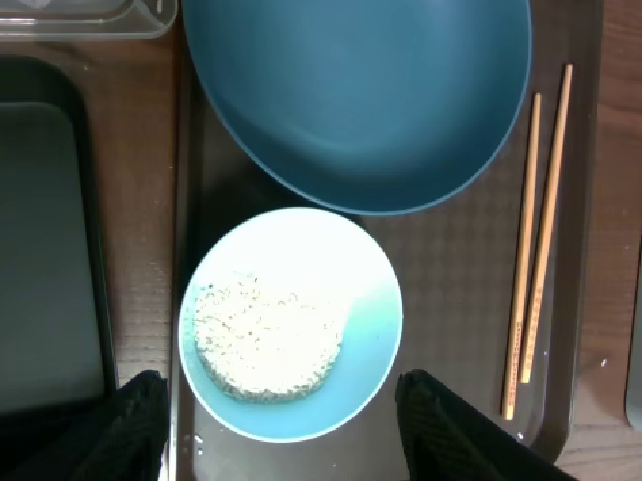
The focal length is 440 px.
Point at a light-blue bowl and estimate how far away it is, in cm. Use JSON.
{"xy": [301, 245], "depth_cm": 25.7}
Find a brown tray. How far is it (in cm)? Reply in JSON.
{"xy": [448, 244], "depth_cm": 30.4}
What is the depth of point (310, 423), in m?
0.234
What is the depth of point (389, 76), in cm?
28.1
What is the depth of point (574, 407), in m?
0.354
